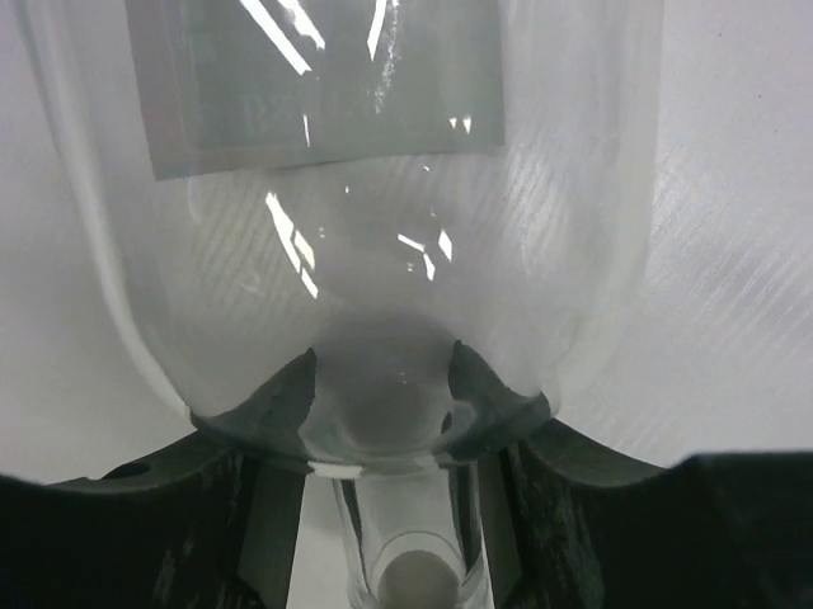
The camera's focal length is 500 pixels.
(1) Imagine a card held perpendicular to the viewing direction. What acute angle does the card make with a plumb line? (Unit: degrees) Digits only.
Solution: 72
